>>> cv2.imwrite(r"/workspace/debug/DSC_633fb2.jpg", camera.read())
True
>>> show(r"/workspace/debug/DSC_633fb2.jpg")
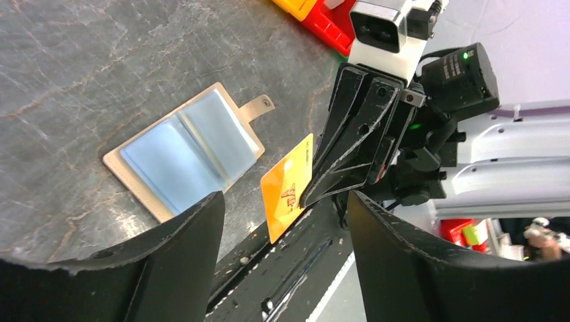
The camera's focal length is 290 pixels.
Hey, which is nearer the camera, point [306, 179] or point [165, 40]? point [306, 179]
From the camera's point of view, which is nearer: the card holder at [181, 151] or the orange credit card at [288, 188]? the orange credit card
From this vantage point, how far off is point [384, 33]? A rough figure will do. 9 inches
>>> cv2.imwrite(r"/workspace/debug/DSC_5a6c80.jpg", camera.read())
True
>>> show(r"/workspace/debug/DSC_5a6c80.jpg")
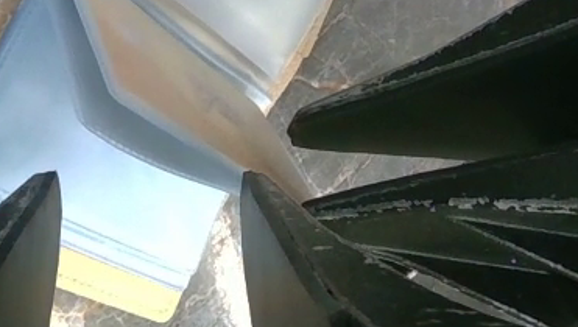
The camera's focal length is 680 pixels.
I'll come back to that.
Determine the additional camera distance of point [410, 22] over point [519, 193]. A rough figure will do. 5 inches
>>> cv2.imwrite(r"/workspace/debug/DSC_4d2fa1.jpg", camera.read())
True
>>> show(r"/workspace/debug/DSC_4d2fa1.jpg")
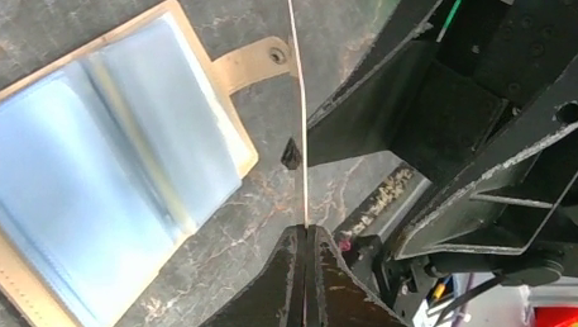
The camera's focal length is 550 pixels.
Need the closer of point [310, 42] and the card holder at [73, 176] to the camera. the card holder at [73, 176]
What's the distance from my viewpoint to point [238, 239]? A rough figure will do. 12 inches
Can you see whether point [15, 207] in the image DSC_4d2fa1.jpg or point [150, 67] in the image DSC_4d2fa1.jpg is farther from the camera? point [150, 67] in the image DSC_4d2fa1.jpg
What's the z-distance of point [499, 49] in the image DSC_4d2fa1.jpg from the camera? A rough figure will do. 9 inches
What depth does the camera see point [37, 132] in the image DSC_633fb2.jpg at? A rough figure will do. 9 inches
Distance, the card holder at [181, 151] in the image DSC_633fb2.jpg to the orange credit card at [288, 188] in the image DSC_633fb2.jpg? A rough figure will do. 6 inches
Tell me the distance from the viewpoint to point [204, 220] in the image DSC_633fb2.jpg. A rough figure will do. 4 inches
